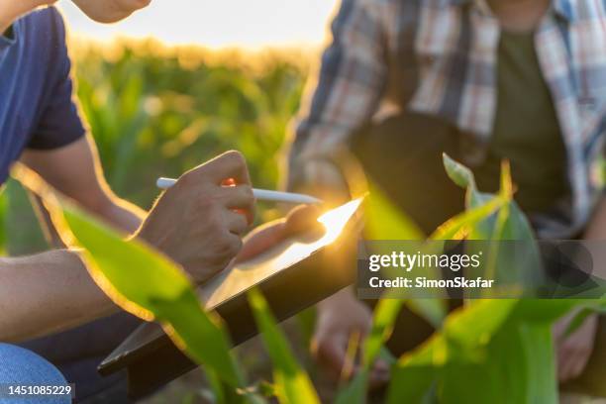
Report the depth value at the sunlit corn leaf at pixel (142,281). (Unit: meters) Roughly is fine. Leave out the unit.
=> 1.0
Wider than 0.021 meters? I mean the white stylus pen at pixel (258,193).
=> no
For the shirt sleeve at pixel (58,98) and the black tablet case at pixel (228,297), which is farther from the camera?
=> shirt sleeve
